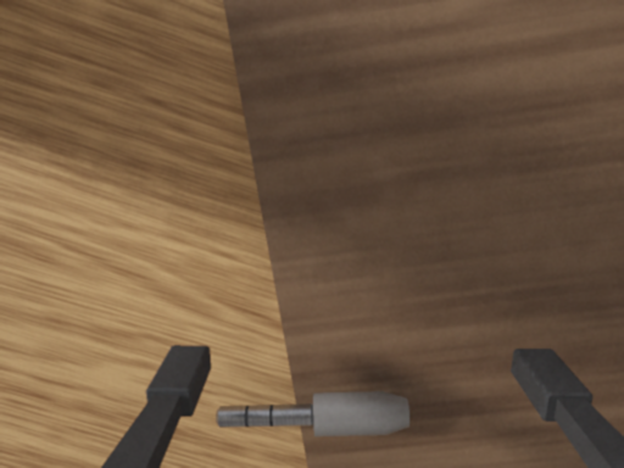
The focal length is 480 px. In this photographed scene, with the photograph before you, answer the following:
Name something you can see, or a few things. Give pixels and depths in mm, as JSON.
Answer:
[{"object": "plug", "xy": [326, 414], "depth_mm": 141}]

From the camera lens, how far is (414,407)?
153mm

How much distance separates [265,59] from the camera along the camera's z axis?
0.12m

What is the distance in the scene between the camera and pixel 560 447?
0.16 m

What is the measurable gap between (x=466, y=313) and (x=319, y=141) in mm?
67

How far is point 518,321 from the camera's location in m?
0.14

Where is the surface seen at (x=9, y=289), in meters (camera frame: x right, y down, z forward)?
(-0.092, 0.017, 0.144)

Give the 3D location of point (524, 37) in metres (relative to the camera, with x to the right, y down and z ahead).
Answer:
(0.053, -0.049, 0.119)

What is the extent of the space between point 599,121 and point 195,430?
0.498 feet

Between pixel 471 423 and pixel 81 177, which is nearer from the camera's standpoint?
pixel 81 177

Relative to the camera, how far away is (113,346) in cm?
15.0

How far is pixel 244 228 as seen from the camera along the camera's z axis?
0.14 meters

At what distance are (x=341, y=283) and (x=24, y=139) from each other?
0.317 feet

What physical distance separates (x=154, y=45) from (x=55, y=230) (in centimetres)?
6.0

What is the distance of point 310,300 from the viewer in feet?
0.47

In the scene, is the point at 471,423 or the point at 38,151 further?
the point at 471,423

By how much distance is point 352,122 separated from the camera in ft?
0.41
